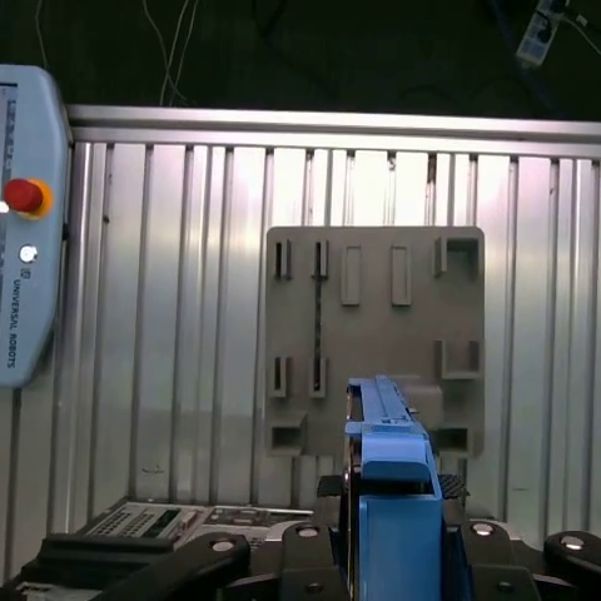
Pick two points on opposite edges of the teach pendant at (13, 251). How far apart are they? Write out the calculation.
Real size ≈ 29.8 cm
Edges: (13, 65), (13, 387)
Size in the image = 387 - 65 = 322 px
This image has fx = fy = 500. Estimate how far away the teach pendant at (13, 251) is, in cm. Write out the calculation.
Distance from the camera = focal length · real size / size in the image = 500 · 29.8 / 322 = 46.3 cm
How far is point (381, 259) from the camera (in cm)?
47.4
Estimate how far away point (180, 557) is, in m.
0.100
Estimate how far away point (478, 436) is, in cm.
46.8
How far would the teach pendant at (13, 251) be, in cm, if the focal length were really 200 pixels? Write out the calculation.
Distance from the camera = focal length · real size / size in the image = 200 · 29.8 / 322 = 18.5 cm
